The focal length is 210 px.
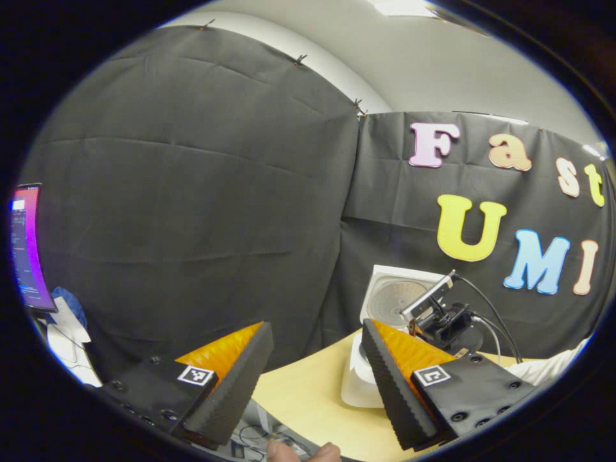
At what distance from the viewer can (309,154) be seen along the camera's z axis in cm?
98.6

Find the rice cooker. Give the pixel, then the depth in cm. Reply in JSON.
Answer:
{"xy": [364, 374], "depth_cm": 35.9}

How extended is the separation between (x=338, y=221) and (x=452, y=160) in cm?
79.3

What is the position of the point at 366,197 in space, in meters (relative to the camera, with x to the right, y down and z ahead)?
(0.347, -0.227, 1.184)

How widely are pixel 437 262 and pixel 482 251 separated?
0.819 feet

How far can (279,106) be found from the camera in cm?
79.7

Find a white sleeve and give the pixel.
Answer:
(548, 366)

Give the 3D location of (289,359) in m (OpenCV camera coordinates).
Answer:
(-0.128, 0.894, 1.028)

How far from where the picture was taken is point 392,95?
2270 mm

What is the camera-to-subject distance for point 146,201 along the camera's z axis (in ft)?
1.621

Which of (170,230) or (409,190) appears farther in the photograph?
(409,190)

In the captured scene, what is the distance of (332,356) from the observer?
2.083 feet

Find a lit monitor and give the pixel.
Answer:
[27, 247]

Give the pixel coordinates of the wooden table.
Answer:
(317,397)

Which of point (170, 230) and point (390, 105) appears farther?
point (390, 105)

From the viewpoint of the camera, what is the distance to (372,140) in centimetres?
123.3

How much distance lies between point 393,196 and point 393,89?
2482 millimetres

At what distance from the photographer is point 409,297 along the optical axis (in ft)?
1.865

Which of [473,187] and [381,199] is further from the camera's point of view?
[381,199]

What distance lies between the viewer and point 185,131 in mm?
536

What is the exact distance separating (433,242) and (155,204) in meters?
1.187
